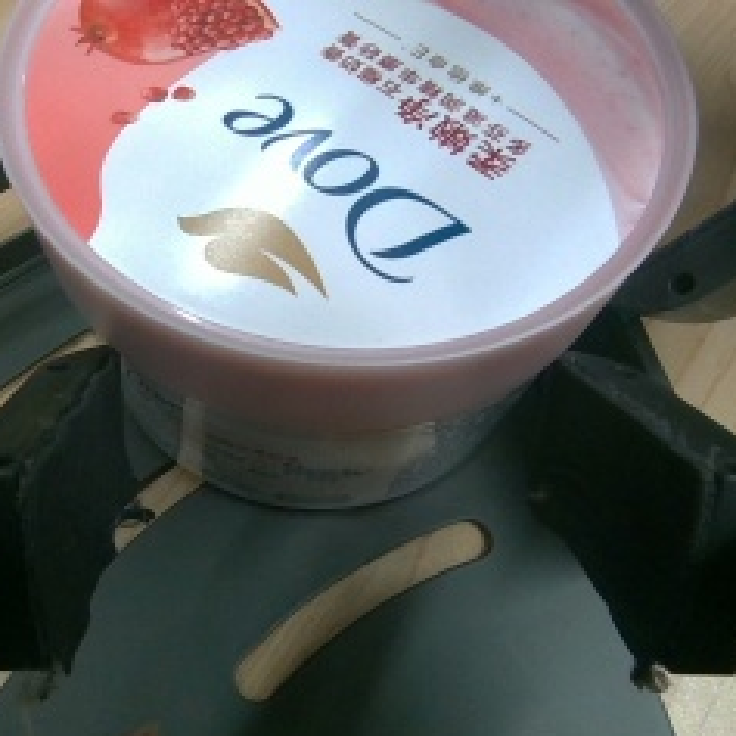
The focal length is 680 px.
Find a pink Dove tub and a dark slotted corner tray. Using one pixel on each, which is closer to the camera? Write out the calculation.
Pink Dove tub: pixel (349, 190), depth ≈ 7.5 cm
Dark slotted corner tray: pixel (486, 659), depth ≈ 12.5 cm
Compare the depths: 7.5 < 12.5
Closer: pink Dove tub
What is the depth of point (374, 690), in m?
0.123
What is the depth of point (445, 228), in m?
0.084
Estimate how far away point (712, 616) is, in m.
0.071
